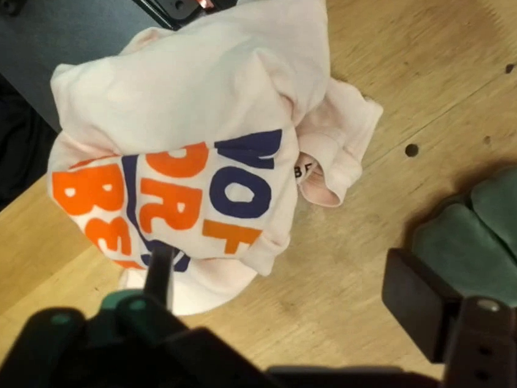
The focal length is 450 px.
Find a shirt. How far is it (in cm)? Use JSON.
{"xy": [183, 105], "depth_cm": 23.8}
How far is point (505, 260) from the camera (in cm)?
29.4
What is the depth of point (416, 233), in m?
0.320
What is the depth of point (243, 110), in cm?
23.5
